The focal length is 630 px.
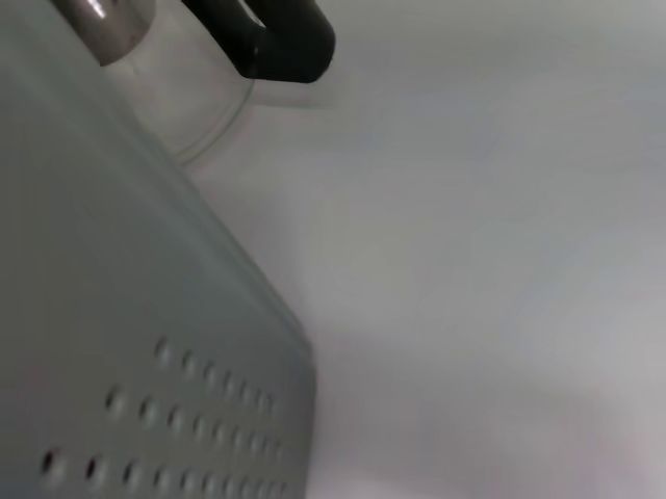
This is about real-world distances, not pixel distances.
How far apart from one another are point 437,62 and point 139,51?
0.124m

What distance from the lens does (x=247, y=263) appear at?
0.155 m

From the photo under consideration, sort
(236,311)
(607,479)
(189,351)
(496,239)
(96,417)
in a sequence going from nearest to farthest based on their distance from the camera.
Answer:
(96,417), (189,351), (236,311), (607,479), (496,239)

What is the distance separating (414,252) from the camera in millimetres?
228

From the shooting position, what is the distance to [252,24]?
247 millimetres

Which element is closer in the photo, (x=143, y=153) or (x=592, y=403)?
(x=143, y=153)

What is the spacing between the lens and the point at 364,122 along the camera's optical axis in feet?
0.833

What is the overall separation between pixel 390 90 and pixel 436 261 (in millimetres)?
77

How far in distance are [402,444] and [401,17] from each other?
174 mm

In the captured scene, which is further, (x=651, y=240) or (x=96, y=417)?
(x=651, y=240)

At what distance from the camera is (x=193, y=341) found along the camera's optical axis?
0.391ft

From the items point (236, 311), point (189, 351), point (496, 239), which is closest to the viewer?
point (189, 351)

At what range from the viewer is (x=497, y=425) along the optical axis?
0.201 metres

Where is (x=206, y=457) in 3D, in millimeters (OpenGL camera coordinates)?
(-24, -41, -127)

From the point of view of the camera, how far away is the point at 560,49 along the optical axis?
0.805 ft

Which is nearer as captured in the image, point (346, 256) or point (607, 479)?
point (607, 479)

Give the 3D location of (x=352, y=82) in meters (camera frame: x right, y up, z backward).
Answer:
(0.011, 0.071, -0.262)

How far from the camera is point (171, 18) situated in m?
0.273

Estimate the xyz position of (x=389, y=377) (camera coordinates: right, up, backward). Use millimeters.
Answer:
(21, -42, -214)

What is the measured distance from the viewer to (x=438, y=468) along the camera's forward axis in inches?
7.89

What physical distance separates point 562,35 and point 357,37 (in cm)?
8.2

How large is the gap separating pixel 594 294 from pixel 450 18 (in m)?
0.129

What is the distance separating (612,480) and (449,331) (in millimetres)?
65
